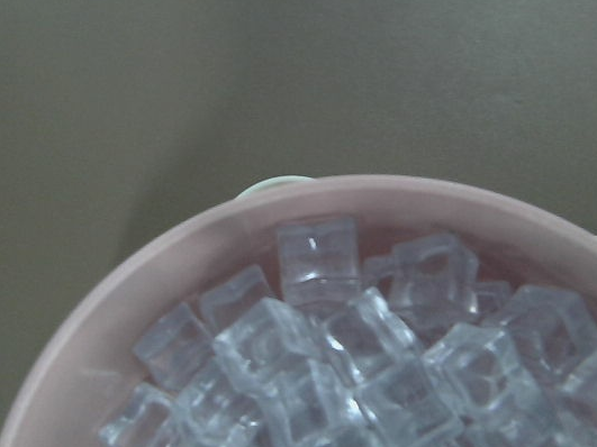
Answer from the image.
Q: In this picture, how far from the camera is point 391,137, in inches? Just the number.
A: 9.1
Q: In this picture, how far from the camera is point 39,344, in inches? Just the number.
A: 9.6
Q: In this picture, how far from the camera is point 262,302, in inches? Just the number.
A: 6.8
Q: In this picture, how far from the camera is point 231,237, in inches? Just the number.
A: 7.6
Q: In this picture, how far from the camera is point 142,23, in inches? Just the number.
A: 9.7
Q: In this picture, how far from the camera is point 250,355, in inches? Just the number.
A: 6.6
